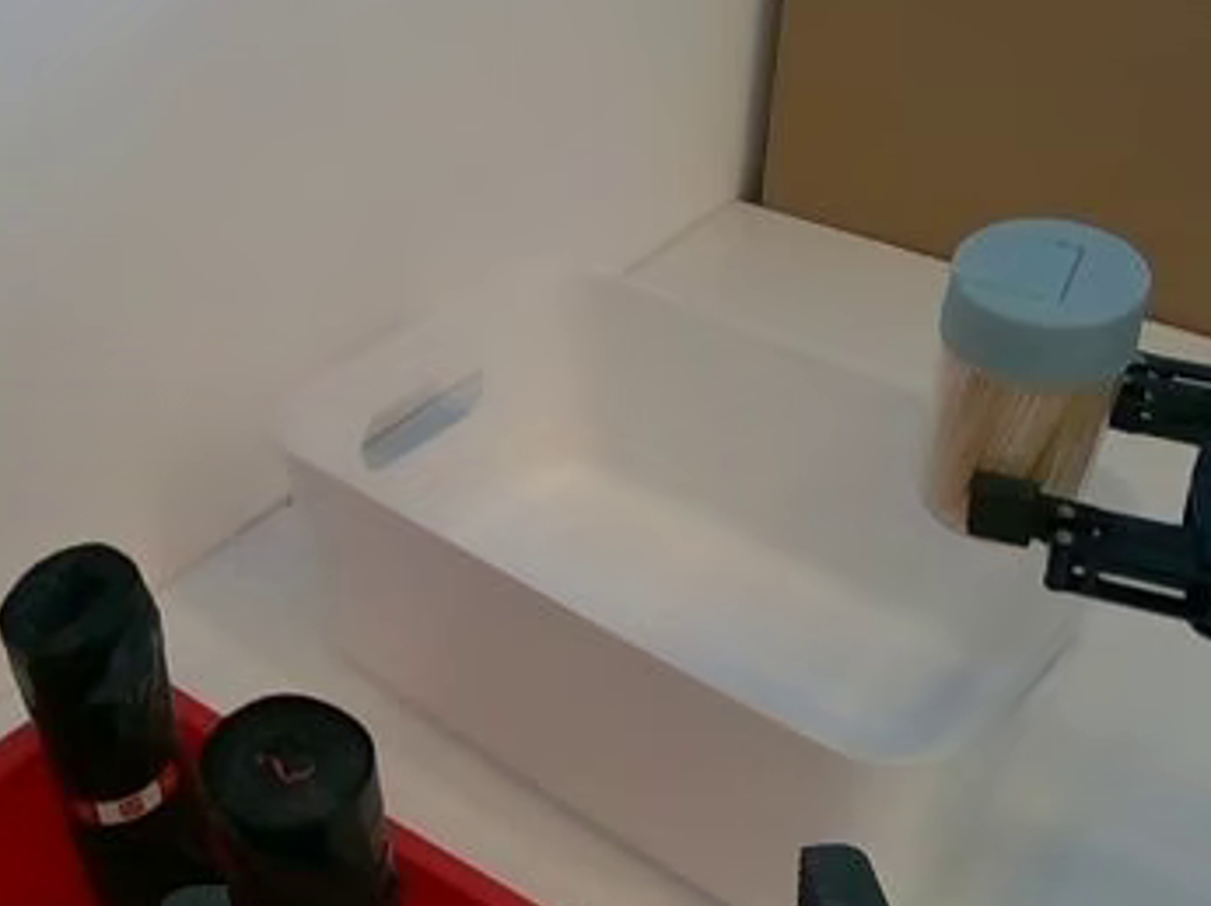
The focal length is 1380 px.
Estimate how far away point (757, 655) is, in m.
0.60
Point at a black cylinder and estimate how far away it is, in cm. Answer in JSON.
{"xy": [295, 802], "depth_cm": 34.1}
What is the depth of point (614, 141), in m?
0.84
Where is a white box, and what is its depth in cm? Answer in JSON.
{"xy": [631, 533], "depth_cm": 67.4}
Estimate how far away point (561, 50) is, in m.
0.77
